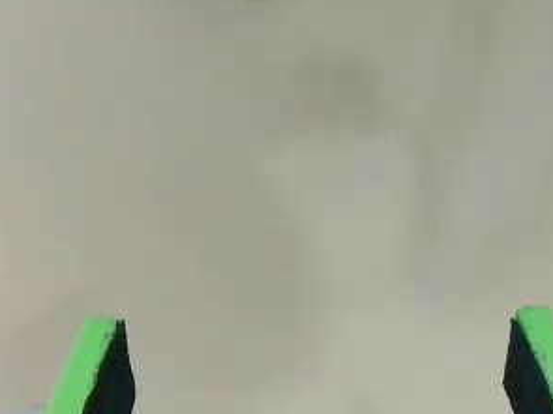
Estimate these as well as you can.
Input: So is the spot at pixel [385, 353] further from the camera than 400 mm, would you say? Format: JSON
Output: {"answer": false}
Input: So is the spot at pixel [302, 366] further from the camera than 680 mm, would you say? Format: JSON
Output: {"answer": false}
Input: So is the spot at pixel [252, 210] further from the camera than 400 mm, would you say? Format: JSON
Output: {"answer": false}
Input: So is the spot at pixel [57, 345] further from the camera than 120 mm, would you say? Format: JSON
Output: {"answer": true}
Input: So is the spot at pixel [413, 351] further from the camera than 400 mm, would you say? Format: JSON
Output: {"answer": false}
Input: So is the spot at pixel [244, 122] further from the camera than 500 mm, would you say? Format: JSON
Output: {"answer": false}
